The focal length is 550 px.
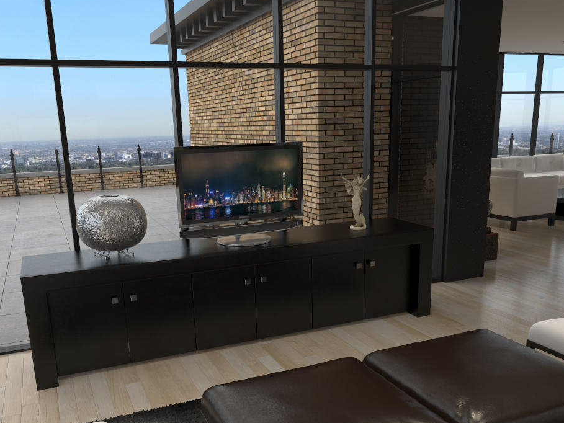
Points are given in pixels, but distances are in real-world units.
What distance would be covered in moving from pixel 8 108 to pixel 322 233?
7.89 ft

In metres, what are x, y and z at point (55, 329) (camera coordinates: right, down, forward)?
(-1.44, 0.75, 3.41)

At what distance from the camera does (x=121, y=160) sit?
4.13 metres

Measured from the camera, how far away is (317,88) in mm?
4706

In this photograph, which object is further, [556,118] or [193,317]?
[556,118]

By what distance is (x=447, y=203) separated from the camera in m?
5.35

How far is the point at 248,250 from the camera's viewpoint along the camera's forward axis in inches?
149

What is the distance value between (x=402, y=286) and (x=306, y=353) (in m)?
1.14

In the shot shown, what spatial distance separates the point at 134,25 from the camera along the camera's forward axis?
4055 mm

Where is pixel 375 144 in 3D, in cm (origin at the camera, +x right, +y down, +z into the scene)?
(84, -59, 501)

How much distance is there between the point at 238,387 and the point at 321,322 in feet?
6.40

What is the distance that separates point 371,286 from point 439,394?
6.84 ft

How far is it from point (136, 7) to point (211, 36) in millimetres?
576

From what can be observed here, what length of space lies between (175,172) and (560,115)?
9.98 meters

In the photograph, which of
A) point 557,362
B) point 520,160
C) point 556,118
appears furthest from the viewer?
point 556,118

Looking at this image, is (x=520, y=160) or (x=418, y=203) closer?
(x=418, y=203)

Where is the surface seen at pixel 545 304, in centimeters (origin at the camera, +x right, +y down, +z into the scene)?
(229, 81, 474)

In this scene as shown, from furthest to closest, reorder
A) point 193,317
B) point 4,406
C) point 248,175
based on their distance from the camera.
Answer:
point 248,175 → point 193,317 → point 4,406

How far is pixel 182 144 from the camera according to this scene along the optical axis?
425cm

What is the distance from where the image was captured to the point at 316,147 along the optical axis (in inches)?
188

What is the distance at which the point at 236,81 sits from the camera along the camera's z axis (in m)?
4.41

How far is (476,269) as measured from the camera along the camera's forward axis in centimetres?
559

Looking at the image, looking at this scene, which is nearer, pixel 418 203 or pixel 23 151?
pixel 23 151
